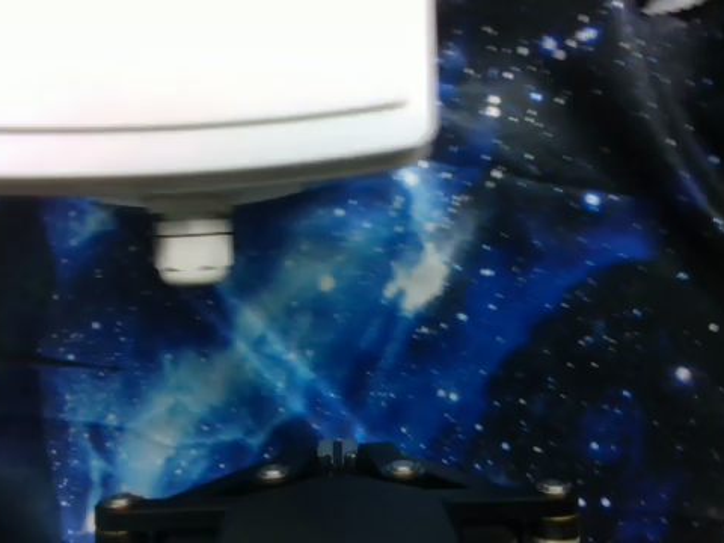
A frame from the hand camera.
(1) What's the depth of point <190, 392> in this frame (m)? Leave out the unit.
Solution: 0.421
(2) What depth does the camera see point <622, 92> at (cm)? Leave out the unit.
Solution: 44.5
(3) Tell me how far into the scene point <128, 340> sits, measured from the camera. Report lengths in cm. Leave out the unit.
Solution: 41.2
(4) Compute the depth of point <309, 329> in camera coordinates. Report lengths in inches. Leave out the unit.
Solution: 16.9
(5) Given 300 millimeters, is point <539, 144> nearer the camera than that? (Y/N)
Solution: N
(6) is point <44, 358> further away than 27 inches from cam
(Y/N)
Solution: N
